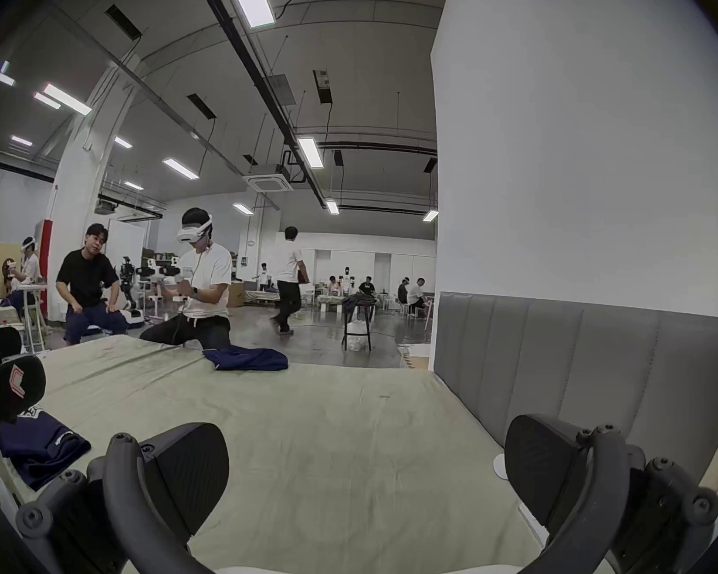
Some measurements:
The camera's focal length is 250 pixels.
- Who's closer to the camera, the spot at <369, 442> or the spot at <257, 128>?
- the spot at <369, 442>
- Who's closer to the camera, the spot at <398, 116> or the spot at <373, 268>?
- the spot at <398, 116>
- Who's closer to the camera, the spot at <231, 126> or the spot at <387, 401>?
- the spot at <387, 401>
